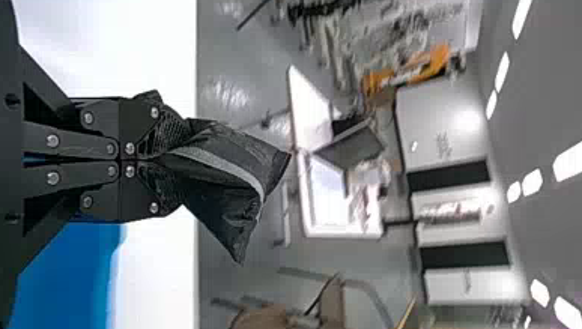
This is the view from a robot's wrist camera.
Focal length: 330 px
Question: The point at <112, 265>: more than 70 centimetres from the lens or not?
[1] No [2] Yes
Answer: [1] No

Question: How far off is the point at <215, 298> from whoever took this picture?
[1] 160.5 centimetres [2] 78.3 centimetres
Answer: [1] 160.5 centimetres

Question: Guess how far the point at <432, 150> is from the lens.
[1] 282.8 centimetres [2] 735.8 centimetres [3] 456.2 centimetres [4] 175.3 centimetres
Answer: [2] 735.8 centimetres

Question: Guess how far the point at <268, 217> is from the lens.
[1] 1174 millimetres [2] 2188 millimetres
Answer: [2] 2188 millimetres

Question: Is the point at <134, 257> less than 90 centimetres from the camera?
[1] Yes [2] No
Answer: [1] Yes

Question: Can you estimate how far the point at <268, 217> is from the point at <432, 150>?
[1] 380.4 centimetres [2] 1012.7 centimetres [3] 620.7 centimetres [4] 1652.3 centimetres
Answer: [3] 620.7 centimetres

